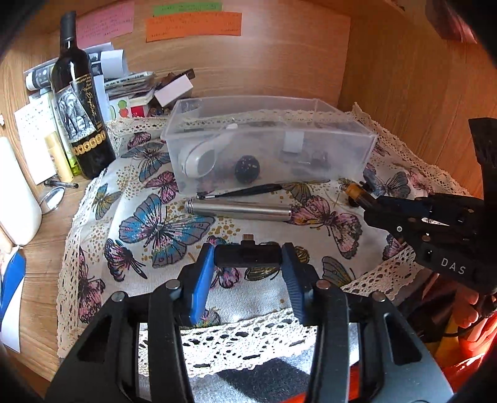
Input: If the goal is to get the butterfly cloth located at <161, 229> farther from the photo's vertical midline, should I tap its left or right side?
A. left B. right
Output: B.
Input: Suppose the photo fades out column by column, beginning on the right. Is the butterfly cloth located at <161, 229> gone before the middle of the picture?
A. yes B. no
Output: B.
